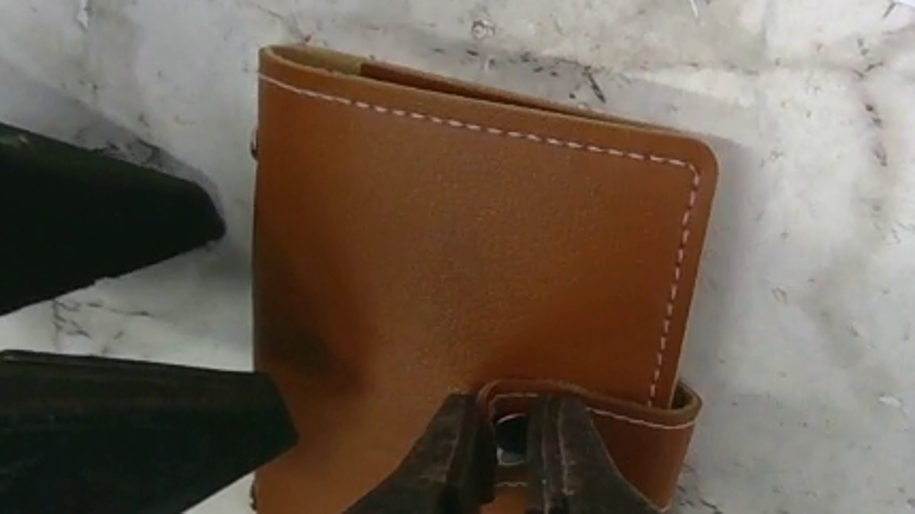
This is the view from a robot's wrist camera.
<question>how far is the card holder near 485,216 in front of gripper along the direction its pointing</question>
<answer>0.021 m</answer>
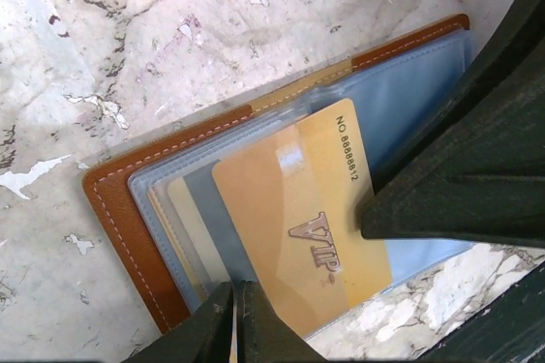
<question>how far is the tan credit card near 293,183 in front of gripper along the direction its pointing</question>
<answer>0.025 m</answer>
